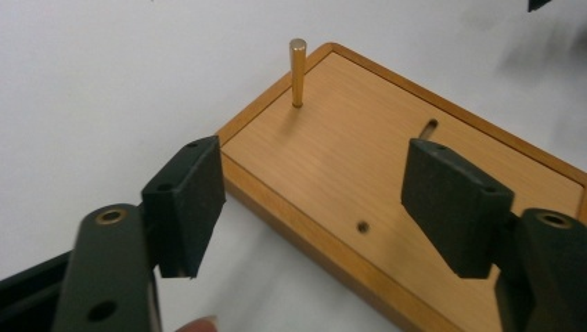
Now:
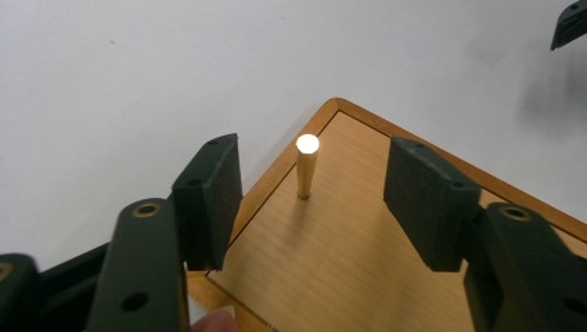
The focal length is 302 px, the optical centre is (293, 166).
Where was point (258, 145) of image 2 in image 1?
[265, 82]
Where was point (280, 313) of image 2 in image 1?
[271, 181]
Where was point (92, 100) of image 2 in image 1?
[132, 44]
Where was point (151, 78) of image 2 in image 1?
[180, 29]
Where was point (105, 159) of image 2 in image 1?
[143, 86]
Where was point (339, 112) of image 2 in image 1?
[333, 52]
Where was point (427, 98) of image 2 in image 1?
[415, 53]
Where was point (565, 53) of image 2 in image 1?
[550, 23]
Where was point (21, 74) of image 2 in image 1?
[78, 23]
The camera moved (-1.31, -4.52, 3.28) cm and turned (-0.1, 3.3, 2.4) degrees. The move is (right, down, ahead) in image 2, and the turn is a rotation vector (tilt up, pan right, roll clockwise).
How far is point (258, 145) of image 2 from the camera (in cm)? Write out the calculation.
Match in image 1: (265, 82)
Lens distortion: small
With the camera's turn undone = (265, 82) rotated by (0.1, -3.3, -2.4) degrees = (244, 82)
Parallax in y = 82 - 145 = -63 px
Pixels from centre = 82 - 166 = -84 px
Depth = (focal length · move down - pixels from centre · move ahead) / parallax = (302 · (-4.52) - (-84) · 3.28) / (-63) = (-1365.04 - (-275.52)) / (-63) = -1089.52 / (-63) = 17.3 cm
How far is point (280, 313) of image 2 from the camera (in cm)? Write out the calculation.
Match in image 1: (271, 181)
Lens distortion: small
With the camera's turn undone = (271, 181) rotated by (0.1, -3.3, -2.4) degrees = (254, 182)
Parallax in y = 182 - 313 = -131 px
Pixels from centre = 182 - 166 = 16 px
Depth = (focal length · move down - pixels from centre · move ahead) / parallax = (302 · (-4.52) - 16 · 3.28) / (-131) = (-1365.04 - 52.48) / (-131) = -1417.52 / (-131) = 10.8 cm
